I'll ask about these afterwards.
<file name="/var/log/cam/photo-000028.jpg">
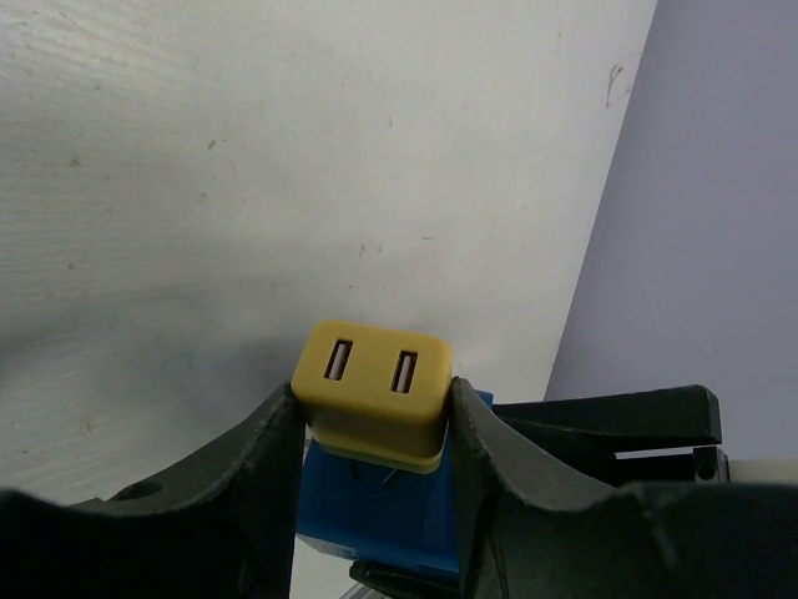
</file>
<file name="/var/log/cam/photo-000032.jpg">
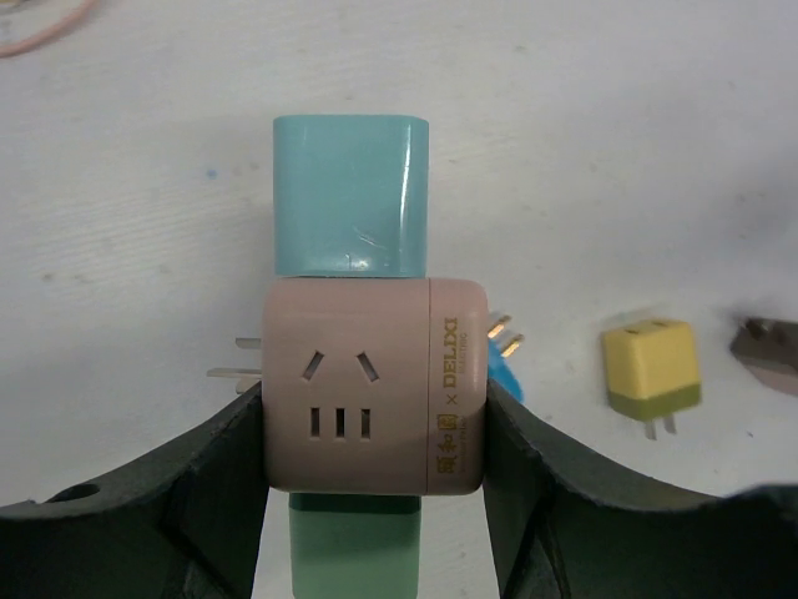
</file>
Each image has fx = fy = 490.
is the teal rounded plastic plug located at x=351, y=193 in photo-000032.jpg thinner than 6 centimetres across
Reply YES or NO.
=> YES
